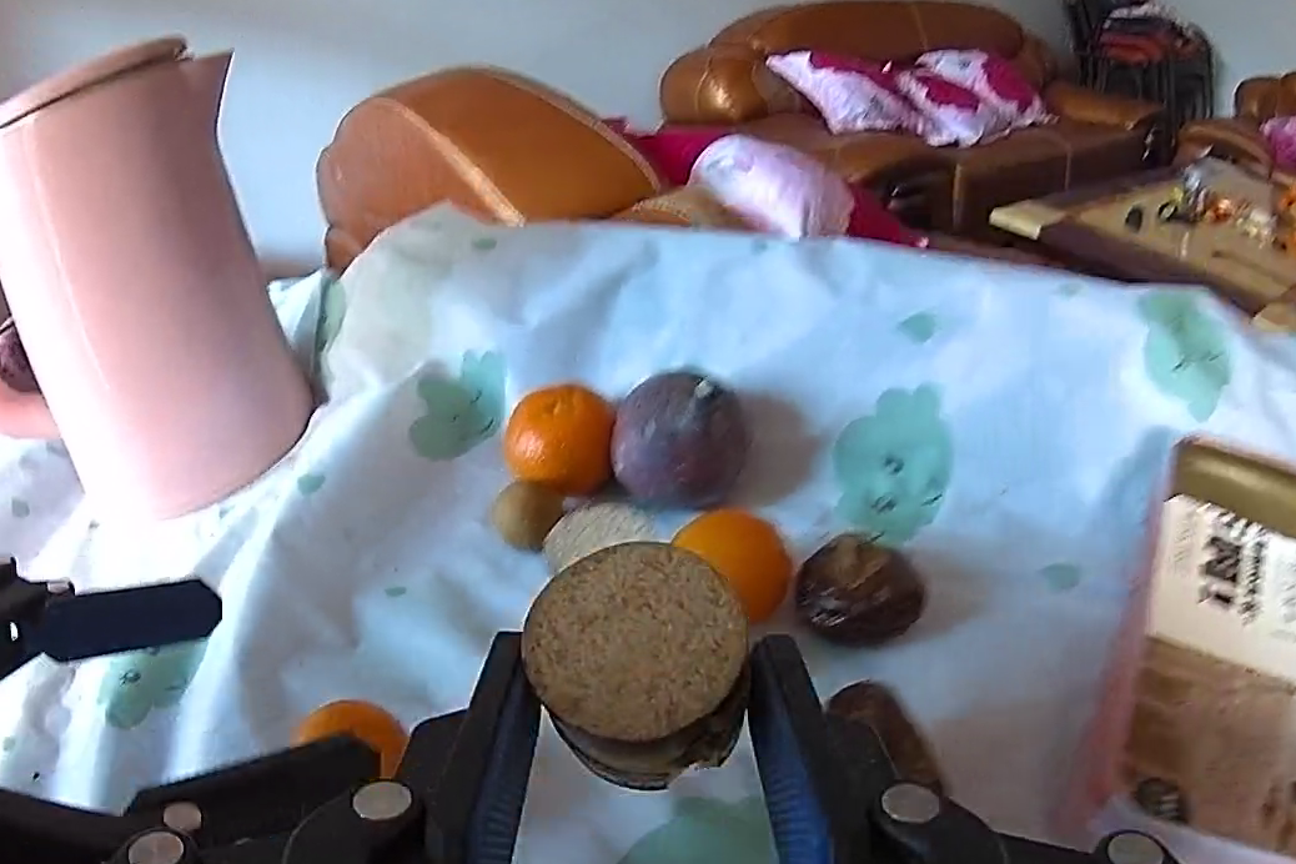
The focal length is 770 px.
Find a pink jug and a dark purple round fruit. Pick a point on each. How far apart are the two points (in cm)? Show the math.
Pink jug: at (175, 395), depth ~ 31.1 cm
Dark purple round fruit: at (681, 428), depth ~ 26.2 cm
Difference across the image ~ 23.1 cm
Depth difference = 31.1 - 26.2 = 4.9 cm
Straight-line distance = sqrt(difference across the image**2 + depth difference**2) = sqrt(23.1**2 + 4.9**2) = 23.6 cm
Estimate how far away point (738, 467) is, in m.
0.274
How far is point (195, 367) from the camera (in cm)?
31.4
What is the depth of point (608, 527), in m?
0.238
